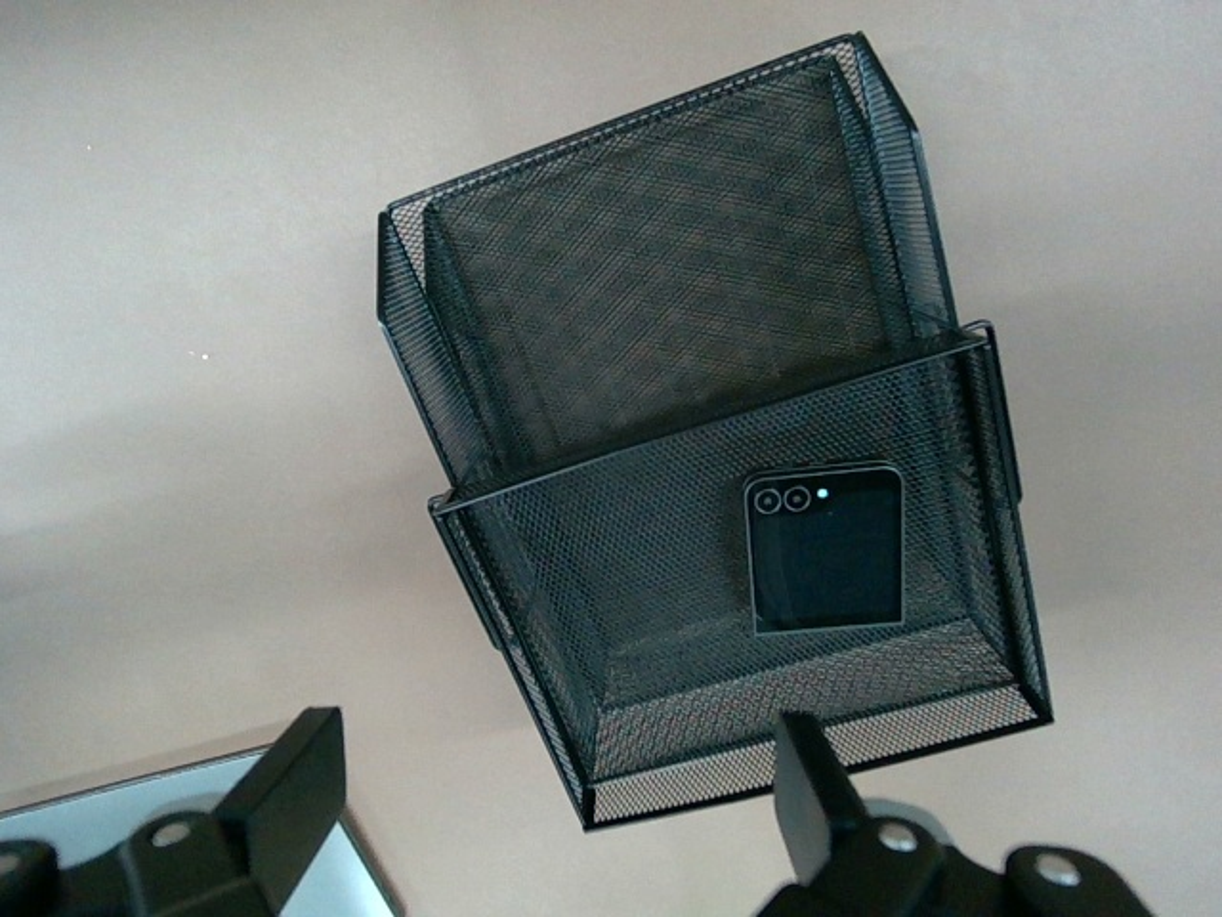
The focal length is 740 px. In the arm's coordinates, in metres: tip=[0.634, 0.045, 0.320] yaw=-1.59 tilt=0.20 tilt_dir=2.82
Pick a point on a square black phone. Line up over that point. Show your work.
Square black phone: pixel (825, 526)
Going straight down, the gripper lands at: (624, 400)
Offset right in the picture ~ 0.098 m
Offset up in the picture ~ -0.025 m
Picture right, in the arm's axes = (cos(yaw), sin(yaw)) = (cos(-1.59), sin(-1.59)) = (-0.019, -1.000)
Picture up, in the arm's axes = (-sin(yaw), cos(yaw)) = (1.000, -0.019)
Move = offset right * picture right + offset up * picture up = 0.098 * (-0.019, -1.000) + (-0.025) * (1.000, -0.019) = (-0.027, -0.098) m
Target = tip + move = (0.634, 0.045) + (-0.027, -0.098) = (0.607, -0.053) m
Length of the move = sqrt((-0.027)**2 + (-0.098)**2) = 0.102 m
Already lined up (within 0.02 m)? 0.102 >= 0.02, so no
